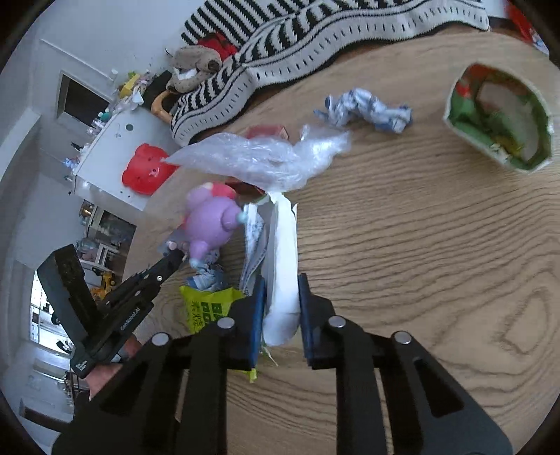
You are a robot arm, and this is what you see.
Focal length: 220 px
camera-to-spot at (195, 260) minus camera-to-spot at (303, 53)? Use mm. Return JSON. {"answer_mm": -388}
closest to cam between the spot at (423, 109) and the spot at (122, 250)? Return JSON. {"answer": "spot at (423, 109)"}
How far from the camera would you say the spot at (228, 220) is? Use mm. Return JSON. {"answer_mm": 171}
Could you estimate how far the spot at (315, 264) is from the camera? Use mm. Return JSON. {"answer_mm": 170}
